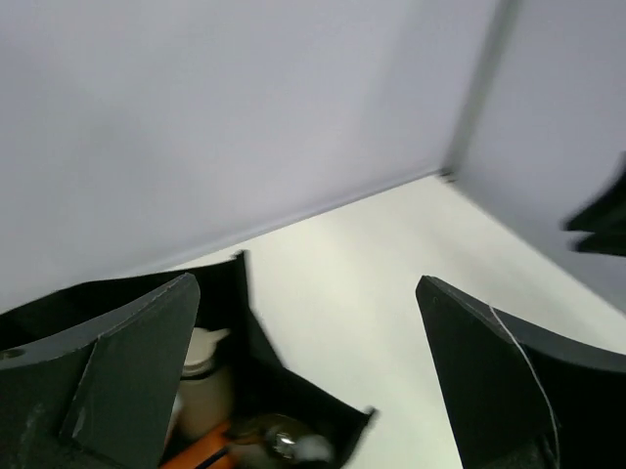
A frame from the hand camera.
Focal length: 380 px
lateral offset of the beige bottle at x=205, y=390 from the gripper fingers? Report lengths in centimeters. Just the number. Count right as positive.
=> -11.7
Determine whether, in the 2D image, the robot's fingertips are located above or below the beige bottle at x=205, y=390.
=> above
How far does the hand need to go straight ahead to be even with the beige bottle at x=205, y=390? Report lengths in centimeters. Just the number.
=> 5.9
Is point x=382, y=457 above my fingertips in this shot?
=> no
